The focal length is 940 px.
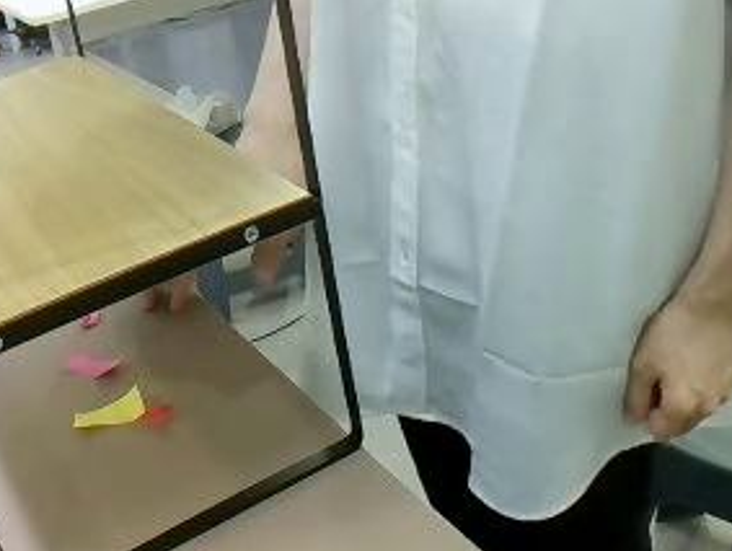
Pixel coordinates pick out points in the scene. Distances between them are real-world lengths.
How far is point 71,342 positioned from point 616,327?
0.392m

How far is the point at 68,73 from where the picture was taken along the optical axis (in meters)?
0.703

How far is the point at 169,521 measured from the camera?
49.7 cm

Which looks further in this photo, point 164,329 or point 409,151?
point 164,329

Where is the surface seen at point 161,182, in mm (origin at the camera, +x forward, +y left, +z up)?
(489, 109, 50)

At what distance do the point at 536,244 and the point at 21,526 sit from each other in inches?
13.53

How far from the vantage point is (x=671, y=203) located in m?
0.513

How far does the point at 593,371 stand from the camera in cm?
56.4

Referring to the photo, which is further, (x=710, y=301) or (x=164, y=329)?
(x=164, y=329)

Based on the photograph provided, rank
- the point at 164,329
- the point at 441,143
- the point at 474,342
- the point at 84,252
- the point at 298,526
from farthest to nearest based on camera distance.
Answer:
the point at 164,329
the point at 474,342
the point at 441,143
the point at 298,526
the point at 84,252

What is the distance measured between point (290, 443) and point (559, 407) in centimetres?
17.1

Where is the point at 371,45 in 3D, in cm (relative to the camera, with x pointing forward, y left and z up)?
(57.5, -0.2, 14.5)

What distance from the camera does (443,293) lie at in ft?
2.033

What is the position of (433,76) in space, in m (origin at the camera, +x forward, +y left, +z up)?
(0.556, -0.040, 0.121)

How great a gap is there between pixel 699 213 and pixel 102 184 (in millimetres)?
344

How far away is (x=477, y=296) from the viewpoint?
597mm

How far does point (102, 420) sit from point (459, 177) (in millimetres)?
275

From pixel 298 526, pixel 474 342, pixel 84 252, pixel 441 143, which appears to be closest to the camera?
pixel 84 252

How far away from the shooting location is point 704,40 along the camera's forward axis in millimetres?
473

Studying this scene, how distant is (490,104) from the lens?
527mm

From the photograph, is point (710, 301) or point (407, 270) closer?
point (710, 301)

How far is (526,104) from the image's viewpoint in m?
0.503

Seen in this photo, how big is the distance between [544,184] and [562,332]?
0.094 metres
